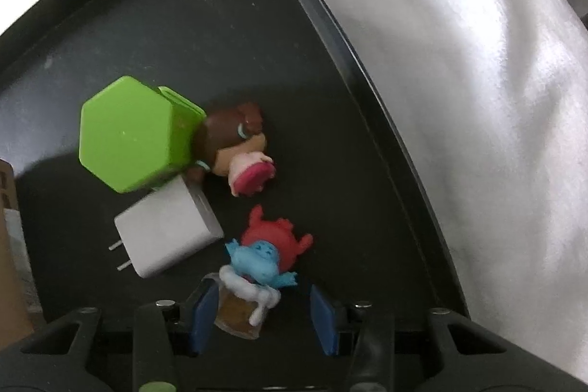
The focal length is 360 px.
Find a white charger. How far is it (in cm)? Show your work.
Pixel: (168, 235)
Edges: (149, 194), (184, 259)
Span in pixels = √((184 − 149)² + (259 − 194)²) = 74 px
Real span ≈ 3.6 cm
Distance = focal length × real span / span in pixels = 360 × 3.6 / 74 = 17.5 cm
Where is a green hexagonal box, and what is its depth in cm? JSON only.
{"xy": [129, 136], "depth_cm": 14.1}
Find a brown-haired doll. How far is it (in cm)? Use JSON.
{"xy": [234, 150], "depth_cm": 15.9}
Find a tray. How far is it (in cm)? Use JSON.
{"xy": [182, 5], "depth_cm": 20.2}
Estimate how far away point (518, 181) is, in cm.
14.1
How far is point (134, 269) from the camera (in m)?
0.185
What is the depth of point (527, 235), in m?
0.138
